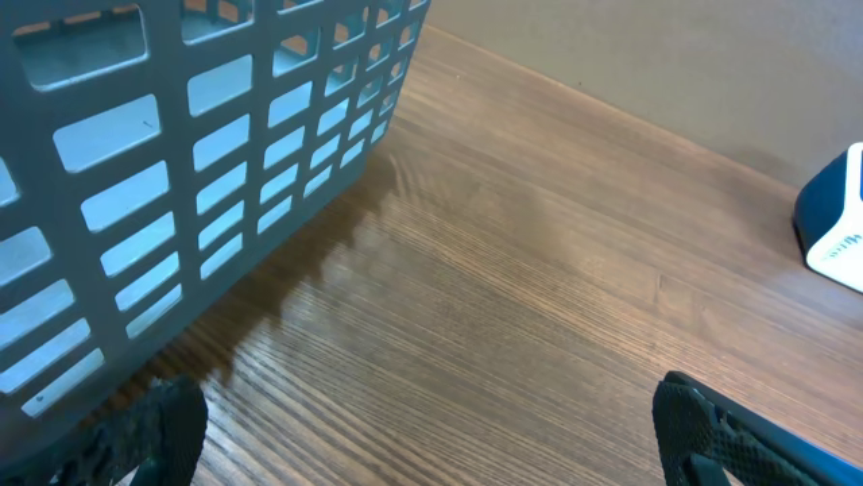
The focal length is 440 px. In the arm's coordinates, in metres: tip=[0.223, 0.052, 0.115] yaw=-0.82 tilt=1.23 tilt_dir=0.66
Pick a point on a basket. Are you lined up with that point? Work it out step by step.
Basket: at (181, 116)
Spot straight below the gripper: below the image
Gap right in the image ≈ -0.078 m
Gap up in the image ≈ 0.074 m
Image right, in the arm's axes = (cos(yaw), sin(yaw)) = (cos(-0.82), sin(-0.82)) = (0.682, -0.731)
Image up, in the arm's axes = (-sin(yaw), cos(yaw)) = (0.731, 0.682)
Move = gap right × image right + gap up × image up = -0.078 × (0.682, -0.731) + 0.074 × (0.731, 0.682) = (0.001, 0.107) m
Goal = tip + move = (0.223, 0.052) + (0.001, 0.107) = (0.224, 0.159) m
Length of the move = √(0.001² + 0.107²) = 0.107 m
Lined up (within 0.02 m)? 0.107 ≥ 0.02, so no
